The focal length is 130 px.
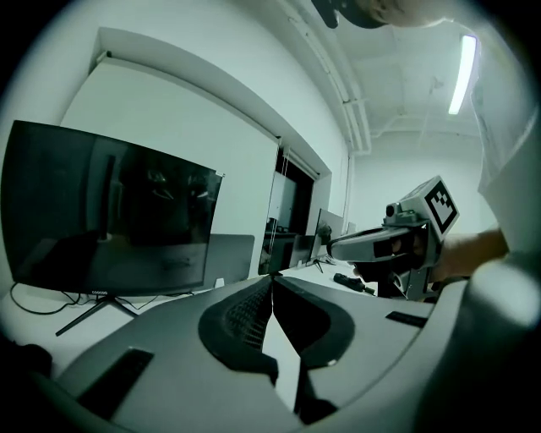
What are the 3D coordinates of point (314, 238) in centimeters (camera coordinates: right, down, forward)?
(30.3, 15.8, 87.9)

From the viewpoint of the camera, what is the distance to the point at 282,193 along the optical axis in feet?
4.651

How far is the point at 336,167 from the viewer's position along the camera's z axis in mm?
1778

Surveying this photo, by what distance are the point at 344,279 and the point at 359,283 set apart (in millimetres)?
102

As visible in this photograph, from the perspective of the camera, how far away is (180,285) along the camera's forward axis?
0.311 metres

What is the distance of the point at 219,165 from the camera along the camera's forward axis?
0.663 m

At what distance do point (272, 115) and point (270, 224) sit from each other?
955 millimetres

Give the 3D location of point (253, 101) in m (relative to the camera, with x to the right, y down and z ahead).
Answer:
(-0.121, -0.727, 0.635)

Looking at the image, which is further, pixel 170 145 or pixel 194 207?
pixel 170 145

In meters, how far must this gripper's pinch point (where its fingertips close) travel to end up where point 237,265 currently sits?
0.521

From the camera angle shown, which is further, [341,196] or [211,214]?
[341,196]

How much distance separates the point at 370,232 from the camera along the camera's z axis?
173mm

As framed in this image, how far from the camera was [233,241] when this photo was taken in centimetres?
53.0

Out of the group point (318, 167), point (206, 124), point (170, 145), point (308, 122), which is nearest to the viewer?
point (170, 145)

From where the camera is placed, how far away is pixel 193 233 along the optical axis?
324 millimetres

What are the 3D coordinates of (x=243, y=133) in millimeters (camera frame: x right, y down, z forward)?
(-192, -548, 739)

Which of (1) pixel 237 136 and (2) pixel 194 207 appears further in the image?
(1) pixel 237 136

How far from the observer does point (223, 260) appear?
508mm

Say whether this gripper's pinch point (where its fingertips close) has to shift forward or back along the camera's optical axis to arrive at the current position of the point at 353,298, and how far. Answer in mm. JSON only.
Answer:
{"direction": "back", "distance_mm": 49}

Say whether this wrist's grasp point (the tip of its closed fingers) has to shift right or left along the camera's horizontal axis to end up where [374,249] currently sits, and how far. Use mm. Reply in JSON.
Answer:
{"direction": "right", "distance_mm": 103}

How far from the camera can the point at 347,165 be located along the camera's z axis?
2.403 meters

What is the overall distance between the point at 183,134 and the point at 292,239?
140.7cm

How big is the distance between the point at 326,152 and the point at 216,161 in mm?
1348

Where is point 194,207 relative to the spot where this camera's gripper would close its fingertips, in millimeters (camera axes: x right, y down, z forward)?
(-218, -78, 204)

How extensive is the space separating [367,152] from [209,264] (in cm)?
334.3

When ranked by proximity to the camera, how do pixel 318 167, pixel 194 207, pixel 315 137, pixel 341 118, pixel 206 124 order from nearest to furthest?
pixel 194 207 < pixel 206 124 < pixel 315 137 < pixel 318 167 < pixel 341 118

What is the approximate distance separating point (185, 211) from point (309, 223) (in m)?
1.583
